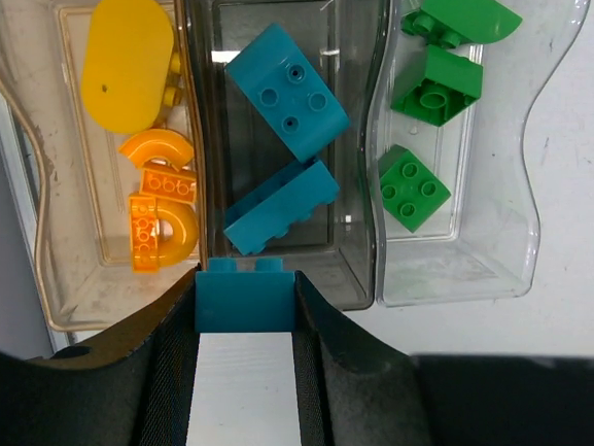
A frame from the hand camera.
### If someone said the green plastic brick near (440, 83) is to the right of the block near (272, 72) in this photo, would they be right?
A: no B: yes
B

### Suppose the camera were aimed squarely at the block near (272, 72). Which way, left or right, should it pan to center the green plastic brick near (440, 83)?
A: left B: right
B

